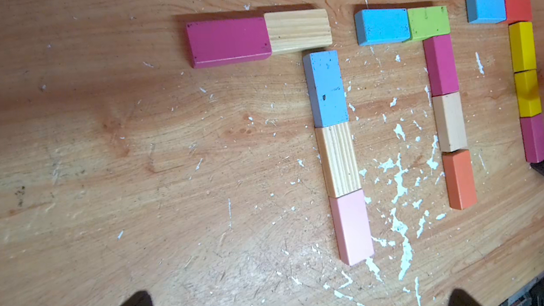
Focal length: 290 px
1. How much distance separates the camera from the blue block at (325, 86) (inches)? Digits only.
10
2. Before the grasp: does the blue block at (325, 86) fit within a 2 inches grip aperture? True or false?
True
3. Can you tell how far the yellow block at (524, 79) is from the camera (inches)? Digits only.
16
